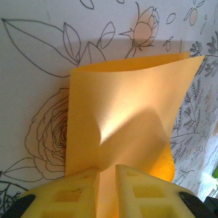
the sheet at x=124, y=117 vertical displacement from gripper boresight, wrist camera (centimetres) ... 3 up
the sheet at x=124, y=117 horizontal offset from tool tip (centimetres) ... 1 right
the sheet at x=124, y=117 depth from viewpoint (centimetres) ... 9
